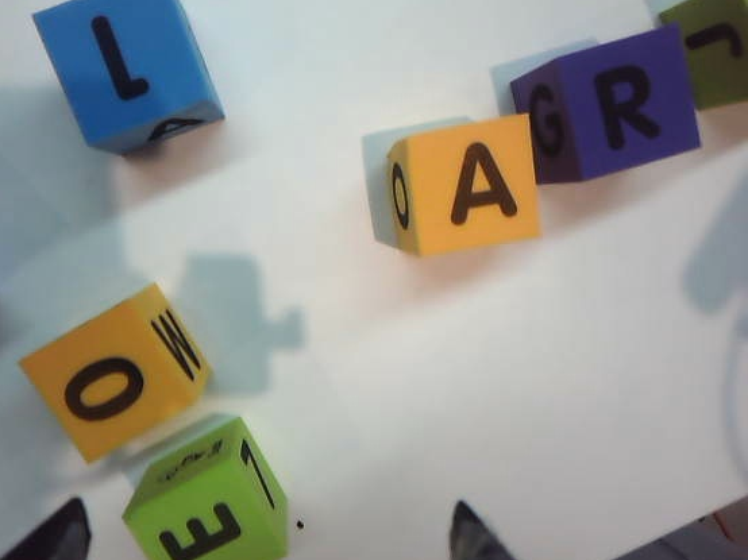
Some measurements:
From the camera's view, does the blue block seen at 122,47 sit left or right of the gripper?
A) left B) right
A)
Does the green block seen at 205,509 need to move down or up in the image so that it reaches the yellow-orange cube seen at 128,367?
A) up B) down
A)
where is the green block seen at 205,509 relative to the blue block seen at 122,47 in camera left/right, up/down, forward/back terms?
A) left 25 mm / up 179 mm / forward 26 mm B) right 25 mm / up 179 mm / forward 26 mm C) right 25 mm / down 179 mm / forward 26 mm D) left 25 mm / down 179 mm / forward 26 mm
C)
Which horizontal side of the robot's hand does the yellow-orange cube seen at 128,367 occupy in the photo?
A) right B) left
B)
